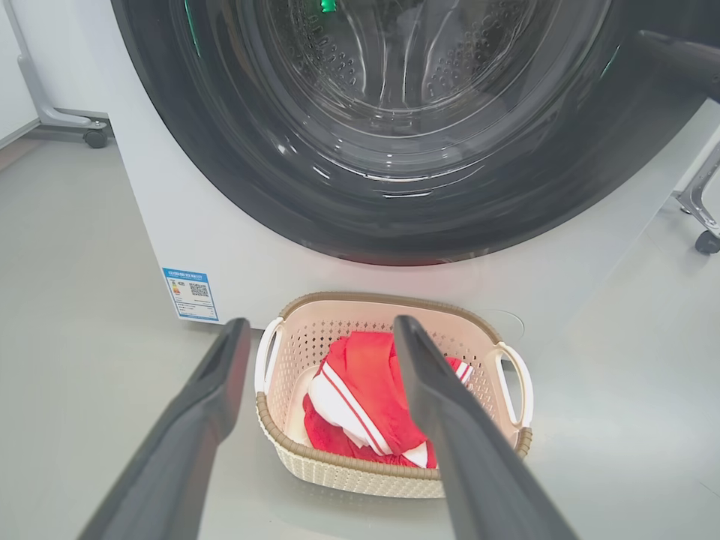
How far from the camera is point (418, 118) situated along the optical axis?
401mm

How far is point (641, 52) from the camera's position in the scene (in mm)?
281

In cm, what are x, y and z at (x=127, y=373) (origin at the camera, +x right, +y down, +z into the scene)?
(-31.6, 14.1, 46.0)

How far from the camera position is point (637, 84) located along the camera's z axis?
29.0 cm

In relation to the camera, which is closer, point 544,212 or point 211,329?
point 544,212

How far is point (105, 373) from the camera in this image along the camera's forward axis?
1.473 feet

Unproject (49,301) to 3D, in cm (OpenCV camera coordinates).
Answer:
(-46.2, 4.6, 49.0)

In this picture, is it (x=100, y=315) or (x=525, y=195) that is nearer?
(x=525, y=195)

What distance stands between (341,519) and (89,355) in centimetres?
39.8

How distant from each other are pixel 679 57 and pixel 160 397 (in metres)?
0.601

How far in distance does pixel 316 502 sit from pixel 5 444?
36.8cm

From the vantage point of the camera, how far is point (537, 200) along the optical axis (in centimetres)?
36.4

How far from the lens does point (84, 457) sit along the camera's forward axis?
374mm

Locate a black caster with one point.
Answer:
[96,136]

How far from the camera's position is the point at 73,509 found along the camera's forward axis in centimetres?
33.8

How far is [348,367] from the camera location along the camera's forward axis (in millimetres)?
425

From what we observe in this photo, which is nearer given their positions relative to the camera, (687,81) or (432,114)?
(687,81)

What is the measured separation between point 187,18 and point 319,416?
424mm
